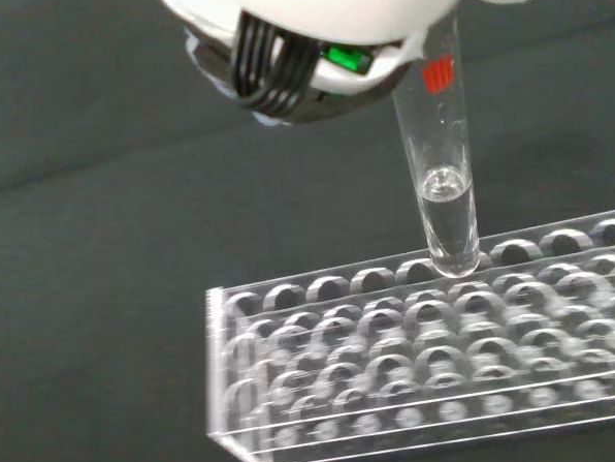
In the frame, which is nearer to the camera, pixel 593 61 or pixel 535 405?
pixel 535 405

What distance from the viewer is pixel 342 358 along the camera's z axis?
14.80 inches

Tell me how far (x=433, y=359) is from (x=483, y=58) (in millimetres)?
248

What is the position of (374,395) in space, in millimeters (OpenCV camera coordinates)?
(38, 94, 360)

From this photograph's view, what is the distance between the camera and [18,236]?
0.509 m

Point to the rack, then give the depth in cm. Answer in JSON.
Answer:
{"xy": [411, 371], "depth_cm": 36.2}

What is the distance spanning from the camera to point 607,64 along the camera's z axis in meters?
0.453

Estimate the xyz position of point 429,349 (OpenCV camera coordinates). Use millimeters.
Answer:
(71, 69, 366)

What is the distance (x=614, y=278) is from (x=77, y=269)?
364 millimetres

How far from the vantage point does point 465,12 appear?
519 millimetres

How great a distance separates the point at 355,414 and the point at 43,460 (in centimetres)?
19.9

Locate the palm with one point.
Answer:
[308, 31]

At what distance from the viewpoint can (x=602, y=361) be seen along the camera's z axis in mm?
339

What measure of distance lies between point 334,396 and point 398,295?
0.242 ft

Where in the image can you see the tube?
(442, 163)

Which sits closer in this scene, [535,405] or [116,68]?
[535,405]

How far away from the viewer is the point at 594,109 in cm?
43.5

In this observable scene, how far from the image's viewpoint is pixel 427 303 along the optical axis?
0.382 m

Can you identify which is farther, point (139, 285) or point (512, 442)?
point (139, 285)

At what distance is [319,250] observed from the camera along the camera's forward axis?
428 mm
